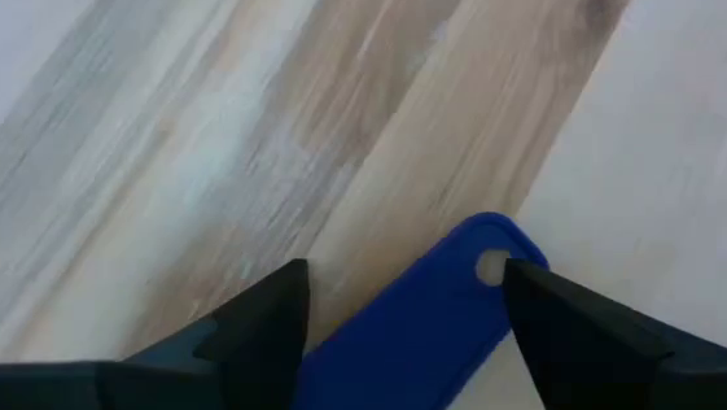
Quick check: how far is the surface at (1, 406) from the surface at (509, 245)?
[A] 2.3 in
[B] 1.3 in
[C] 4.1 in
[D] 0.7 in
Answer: [C]
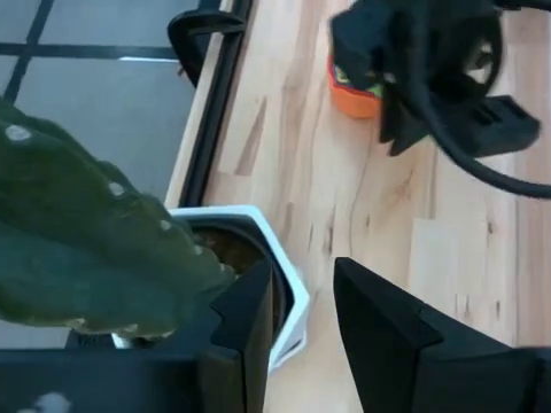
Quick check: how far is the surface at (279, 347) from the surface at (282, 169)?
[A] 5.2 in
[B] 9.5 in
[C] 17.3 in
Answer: [B]
